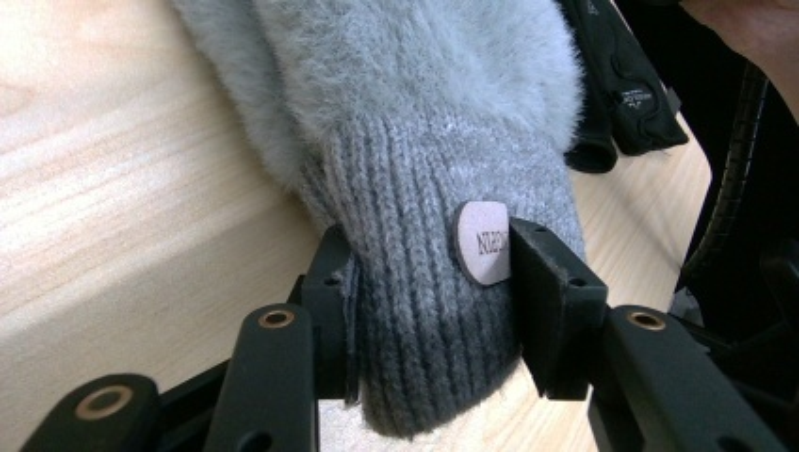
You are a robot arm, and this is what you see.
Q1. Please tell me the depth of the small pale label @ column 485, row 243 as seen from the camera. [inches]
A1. Approximately 3.5 in.

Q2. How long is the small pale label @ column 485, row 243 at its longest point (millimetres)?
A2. Approximately 19 mm.

